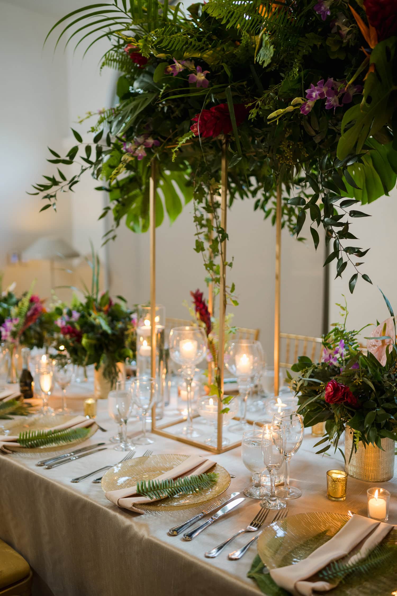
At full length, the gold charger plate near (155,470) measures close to 0.30 meters.
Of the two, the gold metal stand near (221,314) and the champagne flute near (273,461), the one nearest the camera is the champagne flute.
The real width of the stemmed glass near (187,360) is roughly 0.09 meters.
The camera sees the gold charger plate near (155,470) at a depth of 2.00 meters.
